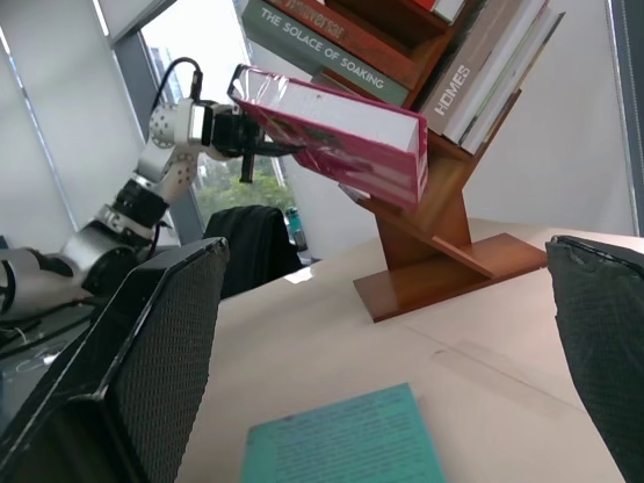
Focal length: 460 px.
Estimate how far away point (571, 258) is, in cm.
9.0
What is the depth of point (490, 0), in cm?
51.4
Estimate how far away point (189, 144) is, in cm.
53.8
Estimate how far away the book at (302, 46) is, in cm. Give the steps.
True size ≈ 20.0 cm
Endpoints: (244, 12), (400, 104)
Size in the image = √((400 - 244)² + (104 - 12)²) = 181 px
Depth = focal length × true size / size in the image = 460 × 20.0 / 181 = 50.8 cm
